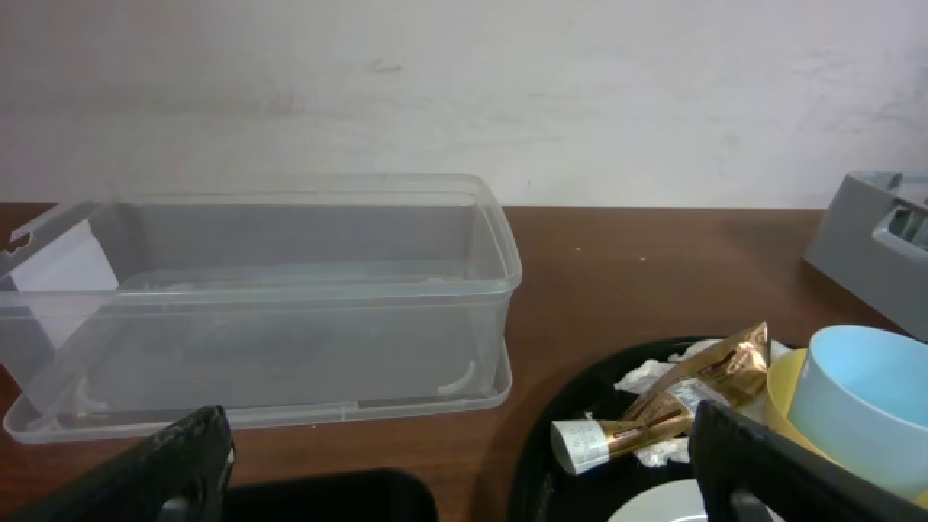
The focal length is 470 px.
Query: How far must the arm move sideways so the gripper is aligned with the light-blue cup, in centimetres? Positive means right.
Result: +18.8
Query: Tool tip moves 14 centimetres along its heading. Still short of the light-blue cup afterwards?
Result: No
